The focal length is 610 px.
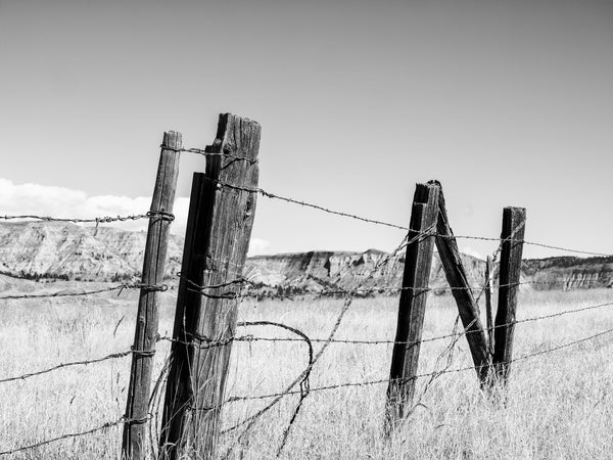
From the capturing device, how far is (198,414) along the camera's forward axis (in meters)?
3.21

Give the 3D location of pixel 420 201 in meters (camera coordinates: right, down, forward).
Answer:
(0.88, -0.22, 4.70)

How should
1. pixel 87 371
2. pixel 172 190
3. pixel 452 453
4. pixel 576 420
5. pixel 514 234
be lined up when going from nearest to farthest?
pixel 172 190 < pixel 452 453 < pixel 576 420 < pixel 514 234 < pixel 87 371

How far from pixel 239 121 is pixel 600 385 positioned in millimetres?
5093

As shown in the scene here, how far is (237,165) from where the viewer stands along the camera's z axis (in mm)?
3139

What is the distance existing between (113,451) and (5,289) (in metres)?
27.3

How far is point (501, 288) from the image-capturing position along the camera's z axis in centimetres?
592

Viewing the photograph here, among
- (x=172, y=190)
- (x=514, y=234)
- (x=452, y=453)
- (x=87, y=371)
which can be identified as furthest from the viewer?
(x=87, y=371)

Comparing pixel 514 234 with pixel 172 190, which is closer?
pixel 172 190

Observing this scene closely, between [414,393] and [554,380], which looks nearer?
[414,393]

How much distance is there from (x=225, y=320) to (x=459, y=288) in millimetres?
2780

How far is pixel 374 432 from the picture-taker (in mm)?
4359

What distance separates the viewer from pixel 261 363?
23.2ft

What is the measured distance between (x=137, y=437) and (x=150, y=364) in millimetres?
380

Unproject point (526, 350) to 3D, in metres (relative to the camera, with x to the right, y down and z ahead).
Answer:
(3.29, 1.80, 9.14)

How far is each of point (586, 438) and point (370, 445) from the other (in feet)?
5.34

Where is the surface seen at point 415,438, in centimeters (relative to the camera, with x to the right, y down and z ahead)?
(77, 148, 435)

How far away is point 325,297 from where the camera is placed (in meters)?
27.1

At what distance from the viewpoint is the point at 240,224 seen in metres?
3.17

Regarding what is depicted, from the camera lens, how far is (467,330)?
5504mm

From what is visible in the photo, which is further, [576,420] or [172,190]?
[576,420]

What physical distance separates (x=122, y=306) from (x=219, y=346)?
58.1 ft

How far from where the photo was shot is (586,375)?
6688 mm
